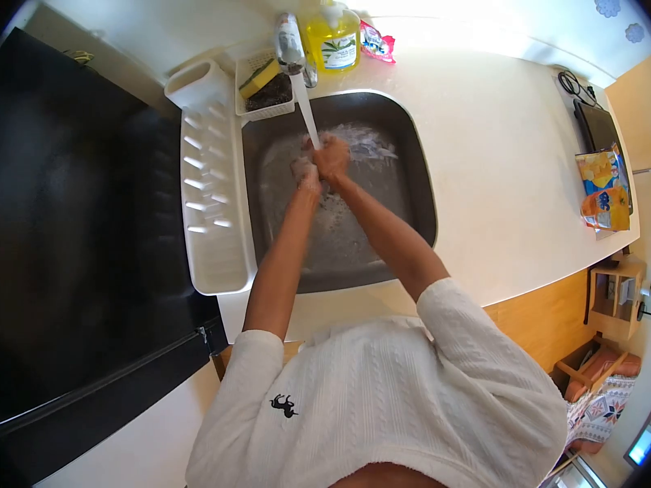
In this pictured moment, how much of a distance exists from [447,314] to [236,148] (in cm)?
45.0

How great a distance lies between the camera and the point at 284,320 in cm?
33.3

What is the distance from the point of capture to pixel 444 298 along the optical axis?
0.246 metres

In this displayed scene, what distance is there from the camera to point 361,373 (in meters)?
0.239

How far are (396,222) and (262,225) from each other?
37.9 cm

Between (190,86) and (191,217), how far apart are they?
27.5 centimetres

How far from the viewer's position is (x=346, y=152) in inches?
17.95

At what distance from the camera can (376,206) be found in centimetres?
37.1

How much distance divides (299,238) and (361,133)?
0.229 m

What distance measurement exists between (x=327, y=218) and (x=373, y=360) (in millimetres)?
445

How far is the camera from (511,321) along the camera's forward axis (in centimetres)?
112.3

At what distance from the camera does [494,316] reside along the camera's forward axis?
1143 mm

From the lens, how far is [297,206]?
0.412 m

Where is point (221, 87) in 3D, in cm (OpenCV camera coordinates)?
(-21.4, -32.1, 40.6)

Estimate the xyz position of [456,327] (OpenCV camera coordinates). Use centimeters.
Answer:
(13.2, 8.5, 21.6)

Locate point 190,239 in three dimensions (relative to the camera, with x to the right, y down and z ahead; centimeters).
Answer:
(-27.0, -0.8, 44.8)

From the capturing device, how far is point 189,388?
1.088ft
